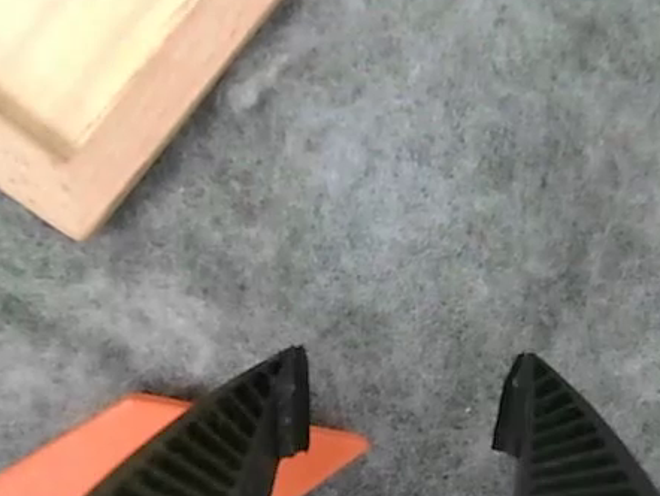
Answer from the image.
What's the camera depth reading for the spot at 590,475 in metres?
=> 0.095 m
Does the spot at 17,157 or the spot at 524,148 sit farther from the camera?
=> The spot at 524,148
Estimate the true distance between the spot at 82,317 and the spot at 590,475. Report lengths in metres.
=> 0.094 m
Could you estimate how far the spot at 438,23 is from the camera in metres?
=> 0.136 m
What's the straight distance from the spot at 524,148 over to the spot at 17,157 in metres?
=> 0.098 m
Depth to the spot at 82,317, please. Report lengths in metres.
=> 0.131 m
